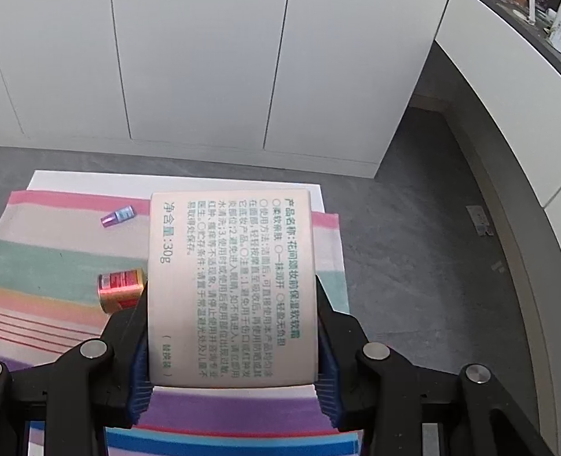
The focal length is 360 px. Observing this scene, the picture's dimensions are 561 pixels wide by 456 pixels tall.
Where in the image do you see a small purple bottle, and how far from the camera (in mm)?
(117, 217), 528 mm

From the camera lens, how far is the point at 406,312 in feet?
3.448

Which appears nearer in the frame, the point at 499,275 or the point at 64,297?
the point at 64,297

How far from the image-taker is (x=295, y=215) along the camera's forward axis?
0.091 metres

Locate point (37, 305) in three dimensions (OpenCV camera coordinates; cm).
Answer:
(-34.8, 12.5, 42.7)

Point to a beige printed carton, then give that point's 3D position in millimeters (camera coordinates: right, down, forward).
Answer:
(232, 283), at (-12, 14, 87)

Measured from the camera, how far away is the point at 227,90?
39.68 inches

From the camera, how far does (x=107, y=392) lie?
65mm

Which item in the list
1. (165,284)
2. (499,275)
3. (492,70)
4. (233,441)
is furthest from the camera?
(499,275)

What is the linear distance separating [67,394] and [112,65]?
42.84 inches

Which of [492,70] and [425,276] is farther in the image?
[425,276]

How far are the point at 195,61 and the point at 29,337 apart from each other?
0.834m

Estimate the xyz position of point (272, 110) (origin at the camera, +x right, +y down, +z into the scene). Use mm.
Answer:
(-19, -365, 1078)

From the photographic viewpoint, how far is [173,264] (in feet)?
0.285

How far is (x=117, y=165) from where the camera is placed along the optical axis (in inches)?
46.37

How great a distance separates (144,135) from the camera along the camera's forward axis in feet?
3.746

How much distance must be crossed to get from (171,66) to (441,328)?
3.786ft

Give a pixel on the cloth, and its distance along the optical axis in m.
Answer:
(44,266), 0.464 m

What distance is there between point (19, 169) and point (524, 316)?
2.000 metres

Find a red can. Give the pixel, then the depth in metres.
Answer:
[120,289], 0.422 metres

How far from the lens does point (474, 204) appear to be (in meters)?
1.375
